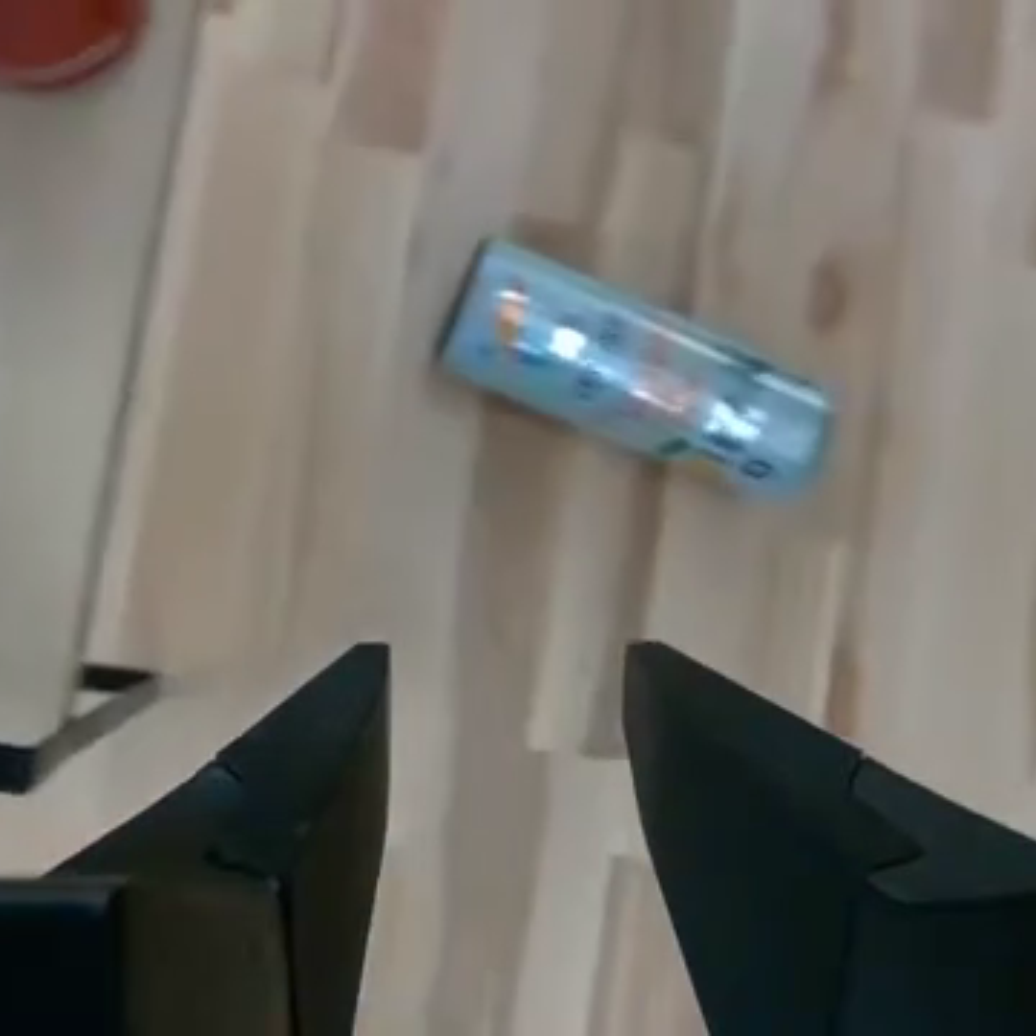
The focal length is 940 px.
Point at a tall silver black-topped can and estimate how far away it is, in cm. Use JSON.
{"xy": [602, 361], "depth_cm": 36.4}
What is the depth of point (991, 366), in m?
0.438
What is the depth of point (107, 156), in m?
0.252
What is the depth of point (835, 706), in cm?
42.2
